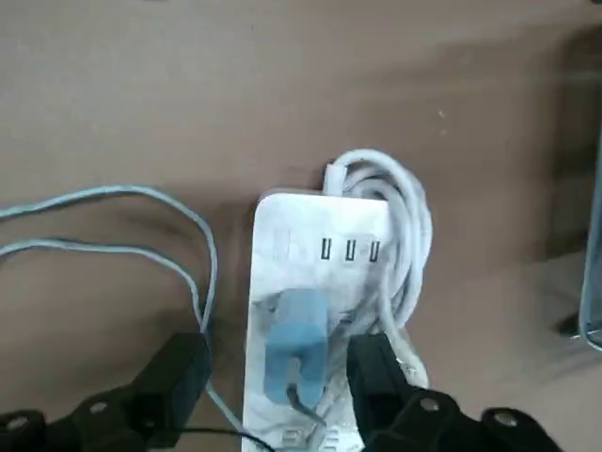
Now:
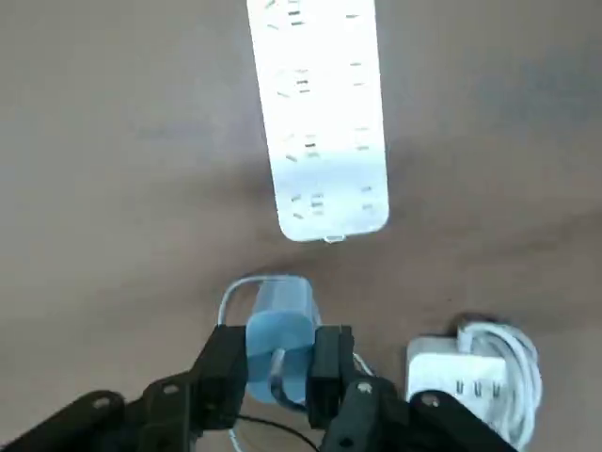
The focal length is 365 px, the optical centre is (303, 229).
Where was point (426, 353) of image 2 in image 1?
[280, 195]
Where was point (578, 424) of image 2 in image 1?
[456, 326]
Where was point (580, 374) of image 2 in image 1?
[462, 261]
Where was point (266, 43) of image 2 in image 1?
out of view
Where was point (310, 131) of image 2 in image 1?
out of view
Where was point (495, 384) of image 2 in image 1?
[373, 244]
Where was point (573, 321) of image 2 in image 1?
[458, 189]
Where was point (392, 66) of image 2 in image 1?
out of view
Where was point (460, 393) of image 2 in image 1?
[326, 258]
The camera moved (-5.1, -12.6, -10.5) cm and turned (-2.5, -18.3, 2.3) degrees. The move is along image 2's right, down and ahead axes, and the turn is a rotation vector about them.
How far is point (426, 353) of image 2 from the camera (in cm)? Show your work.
In image 1: (280, 195)
Lens distortion: small
Without the rotation = (280, 195) rotated by (2.5, 18.3, -2.3) degrees = (397, 176)
Parallax in y = 176 - 353 = -177 px
Pixels from centre = 176 - 229 = -53 px
Depth = (focal length * move down - pixels from centre * move ahead) / parallax = (365 * (-12.6) - (-53) * (-10.5)) / (-177) = (-4599 - 556.5) / (-177) = -5155.5 / (-177) = 29.1 cm
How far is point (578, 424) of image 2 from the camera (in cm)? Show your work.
In image 1: (456, 326)
Lens distortion: small
Without the rotation = (456, 326) rotated by (2.5, 18.3, -2.3) degrees = (622, 318)
Parallax in y = 318 - 424 = -106 px
Pixels from centre = 318 - 229 = 89 px
Depth = (focal length * move down - pixels from centre * move ahead) / parallax = (365 * (-12.6) - 89 * (-10.5)) / (-106) = (-4599 - (-934.5)) / (-106) = -3664.5 / (-106) = 34.6 cm
